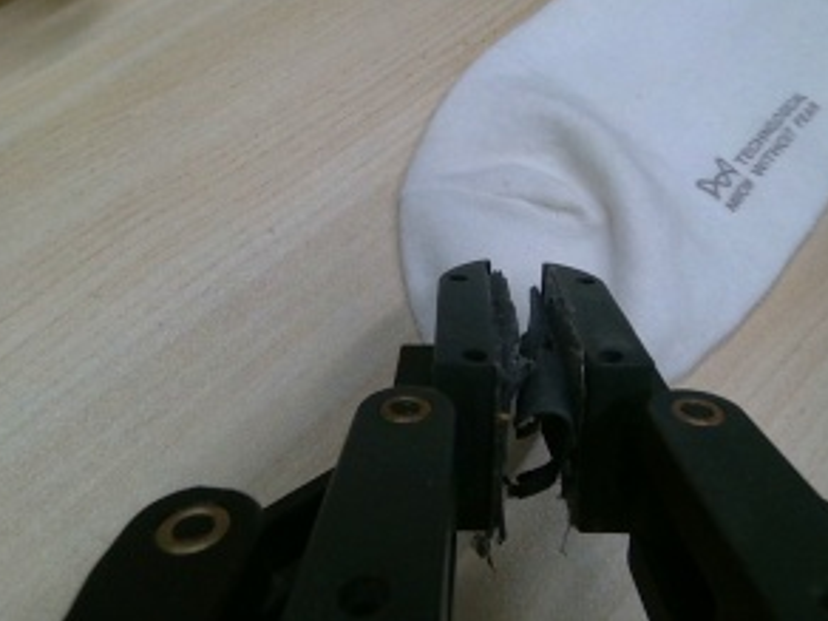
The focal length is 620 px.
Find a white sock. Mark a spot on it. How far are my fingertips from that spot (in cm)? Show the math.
Where the fingertips would meet: pixel (517, 327), depth: about 11.4 cm
White sock: pixel (647, 137), depth: about 14.3 cm
Forward = object depth - fingertip depth = 14.3 - 11.4 = 2.9 cm
Right of the fingertips: about 3.3 cm
Down from the fingertips: about -4.2 cm
Distance = sqrt(forward^2 + right^2 + down^2) = sqrt(2.9^2 + 3.3^2 + (-4.2)^2) = 6.1 cm
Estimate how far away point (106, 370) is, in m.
0.104
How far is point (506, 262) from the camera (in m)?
0.112
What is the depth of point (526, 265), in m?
0.112
